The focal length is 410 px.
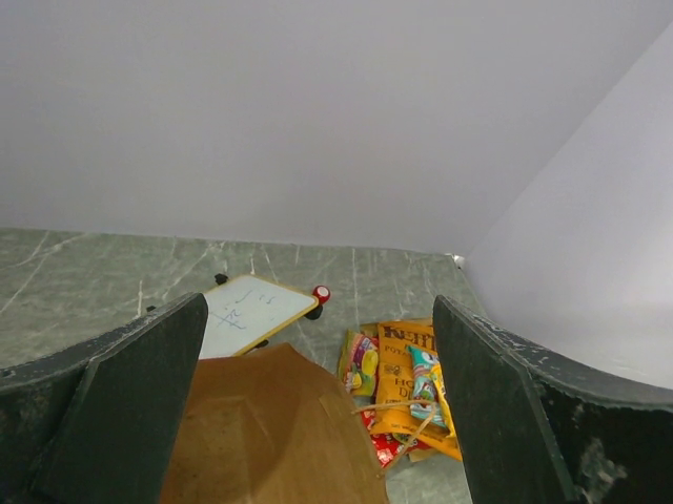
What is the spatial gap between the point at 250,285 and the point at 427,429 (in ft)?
1.345

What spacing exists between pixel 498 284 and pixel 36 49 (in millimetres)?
1070

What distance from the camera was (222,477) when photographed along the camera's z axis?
60.4cm

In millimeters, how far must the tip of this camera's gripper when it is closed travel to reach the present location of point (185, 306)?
52

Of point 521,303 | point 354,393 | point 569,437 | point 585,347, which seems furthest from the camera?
point 521,303

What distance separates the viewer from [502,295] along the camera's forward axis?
1.089 metres

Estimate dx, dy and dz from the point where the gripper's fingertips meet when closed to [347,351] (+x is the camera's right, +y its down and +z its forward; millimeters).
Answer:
(23, 168, 650)

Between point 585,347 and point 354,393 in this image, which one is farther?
point 585,347

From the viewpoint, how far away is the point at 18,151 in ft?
2.155

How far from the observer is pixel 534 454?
7.3 centimetres

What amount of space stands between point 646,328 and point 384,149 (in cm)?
61.0

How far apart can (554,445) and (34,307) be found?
80.8cm

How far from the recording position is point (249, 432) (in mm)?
648

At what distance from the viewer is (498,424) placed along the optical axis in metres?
0.089

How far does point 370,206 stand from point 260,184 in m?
0.271

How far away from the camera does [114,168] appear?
2.372ft

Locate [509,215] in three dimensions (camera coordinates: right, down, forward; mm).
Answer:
(460, -103, 1082)

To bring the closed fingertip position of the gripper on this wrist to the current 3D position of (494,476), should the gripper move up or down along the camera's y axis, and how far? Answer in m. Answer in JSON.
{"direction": "down", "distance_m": 0.030}

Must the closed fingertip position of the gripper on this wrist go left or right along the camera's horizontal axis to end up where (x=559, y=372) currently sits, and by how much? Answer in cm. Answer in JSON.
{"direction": "right", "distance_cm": 4.6}

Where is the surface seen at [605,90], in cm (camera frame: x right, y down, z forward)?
(57.1, -34.7, 86.0)

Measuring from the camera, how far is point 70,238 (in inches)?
30.75

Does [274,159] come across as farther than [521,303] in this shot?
No

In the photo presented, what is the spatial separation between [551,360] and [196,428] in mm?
654

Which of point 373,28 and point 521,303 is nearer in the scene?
point 373,28

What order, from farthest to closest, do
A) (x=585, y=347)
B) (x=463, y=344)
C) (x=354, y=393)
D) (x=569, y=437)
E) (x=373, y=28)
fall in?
(x=585, y=347) → (x=354, y=393) → (x=373, y=28) → (x=463, y=344) → (x=569, y=437)

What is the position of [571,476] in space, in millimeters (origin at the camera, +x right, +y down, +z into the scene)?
(37, 35, 64)

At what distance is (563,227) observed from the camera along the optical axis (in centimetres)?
94.0
